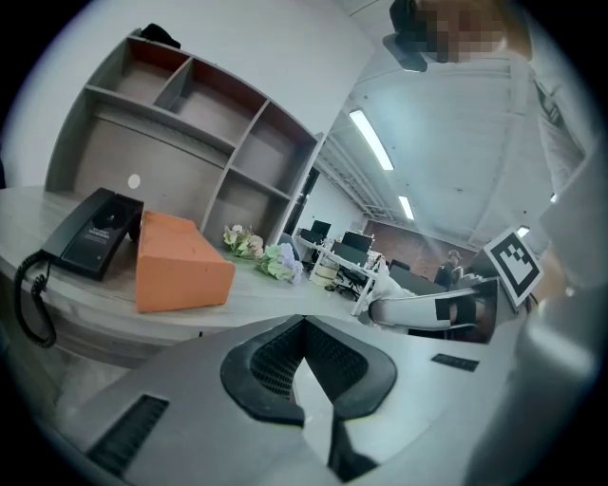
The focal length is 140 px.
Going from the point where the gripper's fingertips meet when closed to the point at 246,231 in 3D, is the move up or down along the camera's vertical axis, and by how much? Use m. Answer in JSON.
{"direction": "up", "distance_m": 0.105}

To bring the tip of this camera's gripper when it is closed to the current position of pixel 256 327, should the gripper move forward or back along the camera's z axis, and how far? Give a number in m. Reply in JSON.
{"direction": "back", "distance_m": 0.029}

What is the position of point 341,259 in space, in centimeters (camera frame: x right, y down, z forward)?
(70.1, 29.6, 266.5)

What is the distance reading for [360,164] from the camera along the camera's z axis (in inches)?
115.74

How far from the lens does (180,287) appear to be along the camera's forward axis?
152 mm

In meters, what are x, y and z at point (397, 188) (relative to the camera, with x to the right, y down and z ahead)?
(2.228, -1.339, 2.963)

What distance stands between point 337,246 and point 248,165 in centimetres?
247.4

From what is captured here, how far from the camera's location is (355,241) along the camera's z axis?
2.616 metres

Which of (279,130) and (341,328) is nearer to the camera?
(341,328)

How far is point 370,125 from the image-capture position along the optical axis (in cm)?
140.6

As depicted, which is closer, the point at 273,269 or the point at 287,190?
the point at 273,269

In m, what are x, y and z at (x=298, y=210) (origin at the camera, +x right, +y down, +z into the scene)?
(-0.165, -0.960, 3.983)

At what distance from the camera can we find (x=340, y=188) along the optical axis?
4415 mm

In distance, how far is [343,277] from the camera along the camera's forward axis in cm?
383.3

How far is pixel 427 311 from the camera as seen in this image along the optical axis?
0.296 feet

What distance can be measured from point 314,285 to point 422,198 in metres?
3.398

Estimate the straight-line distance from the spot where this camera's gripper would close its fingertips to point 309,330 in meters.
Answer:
0.019

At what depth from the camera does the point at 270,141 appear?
0.538 m

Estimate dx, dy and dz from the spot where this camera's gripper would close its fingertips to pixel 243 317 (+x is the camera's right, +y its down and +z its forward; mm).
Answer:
(-113, 73, 110)

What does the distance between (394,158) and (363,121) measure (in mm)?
1313

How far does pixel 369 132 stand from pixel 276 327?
7.470ft

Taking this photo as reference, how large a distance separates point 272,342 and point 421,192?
4033 mm

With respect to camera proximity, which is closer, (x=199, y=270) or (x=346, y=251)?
(x=199, y=270)

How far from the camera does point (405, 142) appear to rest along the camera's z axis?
5.813 feet

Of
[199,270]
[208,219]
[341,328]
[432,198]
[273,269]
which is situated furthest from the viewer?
[432,198]

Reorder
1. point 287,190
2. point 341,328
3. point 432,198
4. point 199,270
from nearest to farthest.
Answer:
point 341,328, point 199,270, point 287,190, point 432,198

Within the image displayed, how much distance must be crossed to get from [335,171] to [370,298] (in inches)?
167.68
